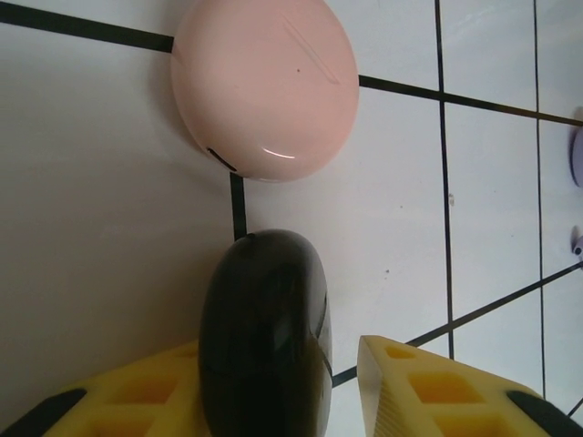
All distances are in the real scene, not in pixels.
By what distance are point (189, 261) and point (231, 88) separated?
43 mm

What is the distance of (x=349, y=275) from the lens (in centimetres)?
12.2

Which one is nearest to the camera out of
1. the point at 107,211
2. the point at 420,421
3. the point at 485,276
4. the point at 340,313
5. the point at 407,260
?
the point at 420,421

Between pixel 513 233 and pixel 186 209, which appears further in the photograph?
pixel 513 233

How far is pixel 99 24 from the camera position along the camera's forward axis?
0.255 ft

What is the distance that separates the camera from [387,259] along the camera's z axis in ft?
0.438

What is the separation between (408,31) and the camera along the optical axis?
13.9 centimetres

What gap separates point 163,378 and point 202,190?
0.045m

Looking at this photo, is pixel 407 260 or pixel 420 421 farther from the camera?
pixel 407 260

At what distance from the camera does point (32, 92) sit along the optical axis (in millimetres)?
71

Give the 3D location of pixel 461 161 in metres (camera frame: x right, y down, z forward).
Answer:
(0.078, -0.027, 0.162)

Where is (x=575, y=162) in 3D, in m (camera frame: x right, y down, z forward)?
(0.189, -0.038, 0.236)

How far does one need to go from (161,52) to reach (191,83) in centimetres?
1.8

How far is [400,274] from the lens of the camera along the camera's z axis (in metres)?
0.138

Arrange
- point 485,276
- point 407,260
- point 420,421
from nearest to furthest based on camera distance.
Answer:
1. point 420,421
2. point 407,260
3. point 485,276

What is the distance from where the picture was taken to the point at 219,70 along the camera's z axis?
0.075m

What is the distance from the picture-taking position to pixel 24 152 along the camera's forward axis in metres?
0.070

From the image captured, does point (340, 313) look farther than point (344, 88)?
Yes

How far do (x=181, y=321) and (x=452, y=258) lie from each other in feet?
0.398

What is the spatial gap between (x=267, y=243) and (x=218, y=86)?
0.114ft

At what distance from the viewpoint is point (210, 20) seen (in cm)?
7.4

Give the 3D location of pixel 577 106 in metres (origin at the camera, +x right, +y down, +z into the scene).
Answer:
(0.201, -0.080, 0.248)

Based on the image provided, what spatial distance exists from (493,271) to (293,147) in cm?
14.5
